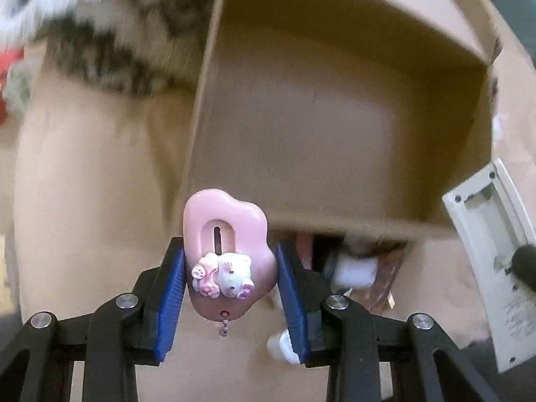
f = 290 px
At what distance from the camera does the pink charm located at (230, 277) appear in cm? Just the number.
9.6
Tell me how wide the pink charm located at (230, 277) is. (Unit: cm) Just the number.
3.1
